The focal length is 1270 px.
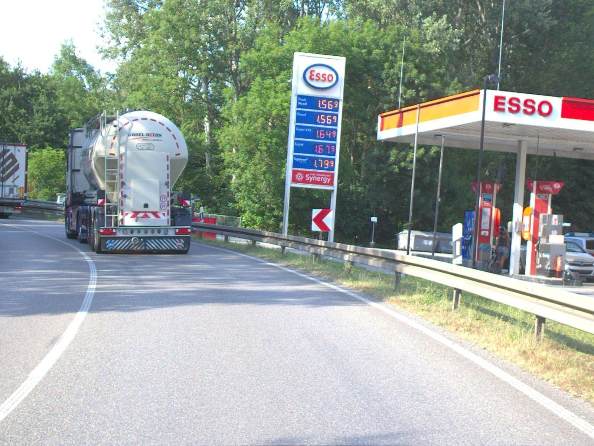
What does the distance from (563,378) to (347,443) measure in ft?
11.5

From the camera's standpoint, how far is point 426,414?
929 centimetres

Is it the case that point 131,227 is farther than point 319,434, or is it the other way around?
point 131,227

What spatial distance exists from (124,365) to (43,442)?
144 inches

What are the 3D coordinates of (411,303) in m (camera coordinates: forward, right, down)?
(18.57, 1.67, 1.17)

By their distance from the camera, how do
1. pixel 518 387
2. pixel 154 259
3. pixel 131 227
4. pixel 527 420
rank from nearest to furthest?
pixel 527 420 < pixel 518 387 < pixel 154 259 < pixel 131 227

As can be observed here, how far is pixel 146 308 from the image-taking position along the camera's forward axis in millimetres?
17731

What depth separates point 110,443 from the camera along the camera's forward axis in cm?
811

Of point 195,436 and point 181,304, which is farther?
point 181,304

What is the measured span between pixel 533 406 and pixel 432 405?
2.51 ft

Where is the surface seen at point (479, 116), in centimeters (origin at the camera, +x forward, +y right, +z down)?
(3855, 555, -322)

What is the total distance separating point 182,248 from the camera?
3324 cm

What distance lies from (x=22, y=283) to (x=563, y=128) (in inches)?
893

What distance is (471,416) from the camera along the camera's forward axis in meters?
9.07

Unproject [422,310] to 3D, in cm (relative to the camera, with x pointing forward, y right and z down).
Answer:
(1732, 171, 119)

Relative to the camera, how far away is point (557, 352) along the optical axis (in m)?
12.8

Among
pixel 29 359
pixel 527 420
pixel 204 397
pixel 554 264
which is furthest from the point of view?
pixel 554 264

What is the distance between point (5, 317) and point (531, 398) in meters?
8.55

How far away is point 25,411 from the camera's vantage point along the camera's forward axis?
362 inches

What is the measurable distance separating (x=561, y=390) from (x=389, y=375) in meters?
1.62

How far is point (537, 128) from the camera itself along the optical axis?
40.9 metres

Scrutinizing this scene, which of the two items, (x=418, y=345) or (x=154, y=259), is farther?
(x=154, y=259)

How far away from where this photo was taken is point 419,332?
592 inches
